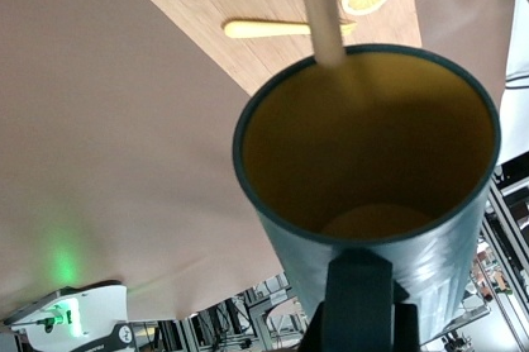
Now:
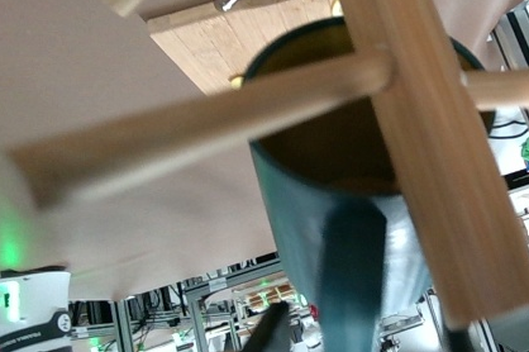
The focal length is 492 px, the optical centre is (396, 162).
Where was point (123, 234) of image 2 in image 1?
[167, 239]
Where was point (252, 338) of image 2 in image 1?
on the gripper
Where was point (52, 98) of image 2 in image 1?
[50, 68]
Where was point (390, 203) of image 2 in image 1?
moved
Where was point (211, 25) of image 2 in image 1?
out of view
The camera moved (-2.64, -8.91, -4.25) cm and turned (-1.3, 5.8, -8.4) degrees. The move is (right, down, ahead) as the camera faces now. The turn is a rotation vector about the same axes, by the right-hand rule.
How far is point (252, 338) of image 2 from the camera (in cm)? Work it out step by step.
In image 1: it moves with the camera, so can't triangulate
Depth by eye ≈ 13.5 cm
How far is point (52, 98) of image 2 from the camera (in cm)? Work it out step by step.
In image 1: (50, 68)
Lens distortion: small
Without the rotation = (50, 68) rotated by (1.3, -5.8, 8.4) degrees = (-12, -10)
Disparity in y = -10 - 98 = -108 px
Pixels from centre = -10 - 162 = -172 px
Depth = (focal length · move down - pixels from centre · move ahead) / disparity = (492 · (-8.91) - (-172) · (-4.25)) / (-108) = (-4383.72 - 731) / (-108) = -5114.72 / (-108) = 47.4 cm
